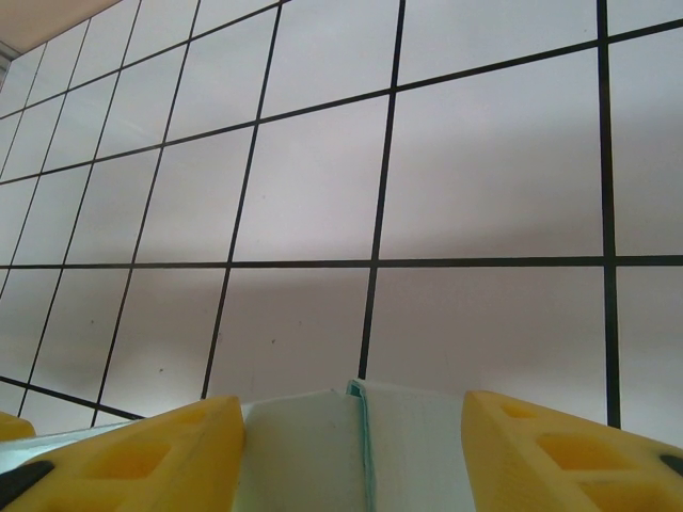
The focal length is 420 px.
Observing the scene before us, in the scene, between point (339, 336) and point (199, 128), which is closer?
point (339, 336)

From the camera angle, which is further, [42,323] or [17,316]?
[17,316]

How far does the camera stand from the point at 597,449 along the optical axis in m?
0.068

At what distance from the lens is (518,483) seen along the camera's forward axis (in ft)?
0.213

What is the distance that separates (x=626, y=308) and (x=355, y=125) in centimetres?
16.1

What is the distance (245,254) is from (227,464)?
0.593ft

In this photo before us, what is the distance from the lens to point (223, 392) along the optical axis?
23.6cm

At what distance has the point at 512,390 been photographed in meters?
0.164

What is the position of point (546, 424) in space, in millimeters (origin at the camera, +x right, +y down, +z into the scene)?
(36, 29, 73)

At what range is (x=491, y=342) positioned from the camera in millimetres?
173

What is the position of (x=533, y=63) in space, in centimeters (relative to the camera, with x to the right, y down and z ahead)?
(9.0, -9.3, 19.7)

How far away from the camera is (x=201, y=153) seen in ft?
1.006

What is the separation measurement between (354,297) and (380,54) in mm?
144

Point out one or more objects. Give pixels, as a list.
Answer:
- box (352, 460)

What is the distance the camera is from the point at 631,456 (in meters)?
0.063

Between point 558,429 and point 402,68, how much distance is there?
0.213 metres

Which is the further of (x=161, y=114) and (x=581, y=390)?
(x=161, y=114)

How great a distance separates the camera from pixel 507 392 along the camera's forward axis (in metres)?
0.165
